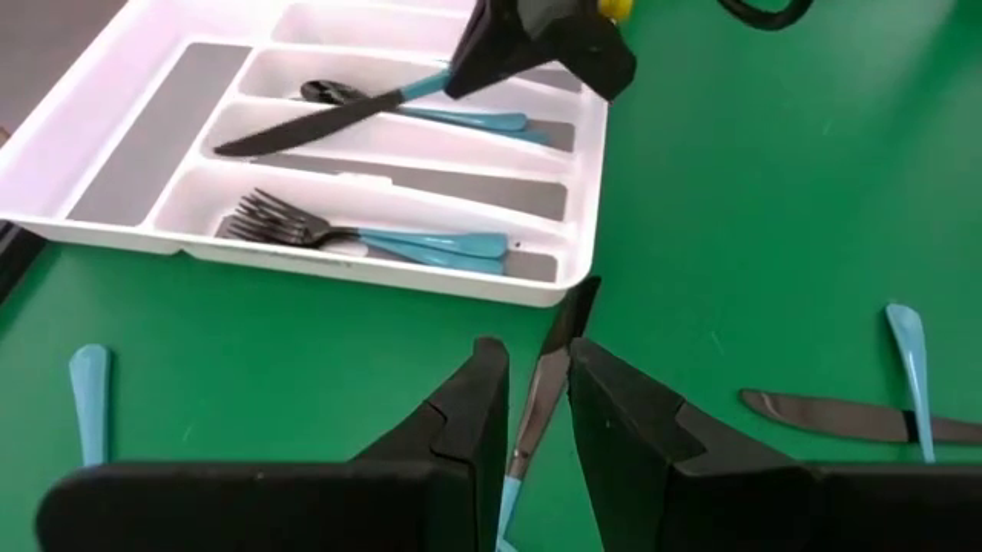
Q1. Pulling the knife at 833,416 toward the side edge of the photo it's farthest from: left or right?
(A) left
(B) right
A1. A

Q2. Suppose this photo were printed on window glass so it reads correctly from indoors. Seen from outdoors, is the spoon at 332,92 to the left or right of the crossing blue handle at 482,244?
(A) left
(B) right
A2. B

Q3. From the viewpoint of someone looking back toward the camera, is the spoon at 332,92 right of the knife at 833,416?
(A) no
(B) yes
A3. B

